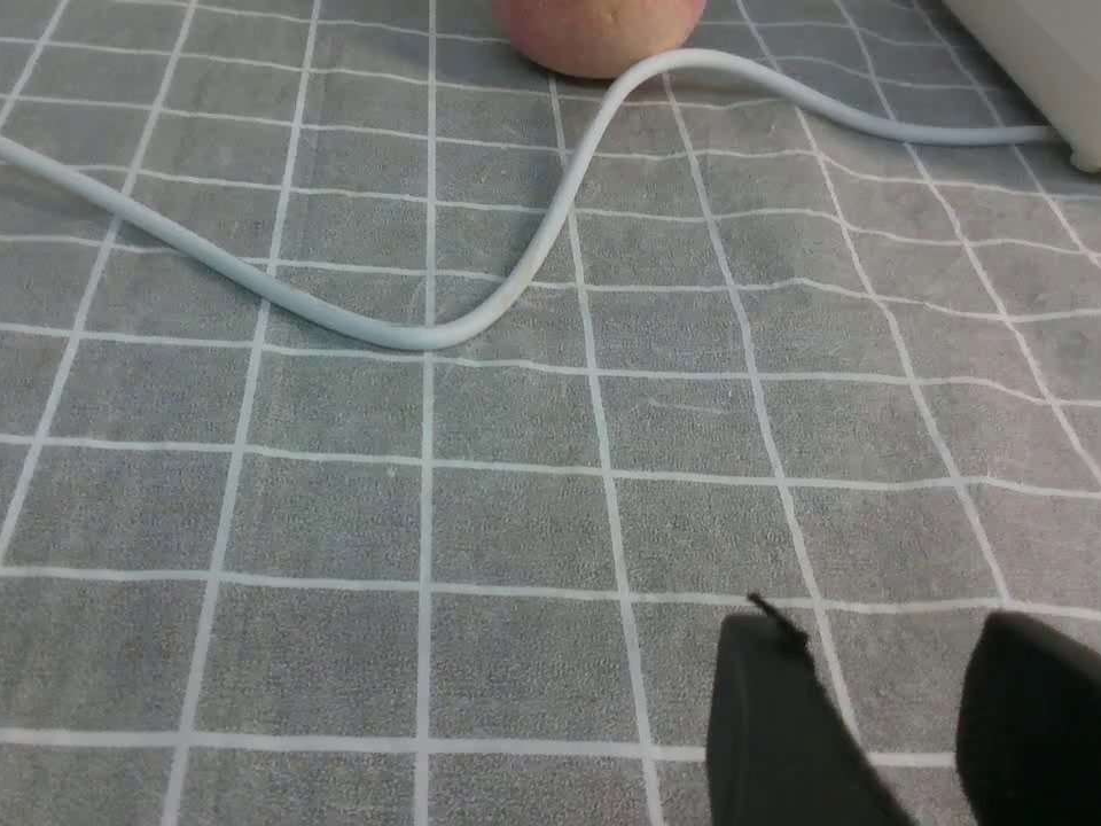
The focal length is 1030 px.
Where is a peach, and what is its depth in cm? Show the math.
Location: (583, 36)
Edge pixels: (510, 39), (686, 39)
Size in pixels = 686 - 510 = 176 px
Real size ≈ 6.6 cm
Distance from the camera = focal length · real size / size in pixels = 1030 · 6.6 / 176 = 38.6 cm
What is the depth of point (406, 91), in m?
0.370
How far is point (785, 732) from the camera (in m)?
0.087
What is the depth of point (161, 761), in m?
0.189
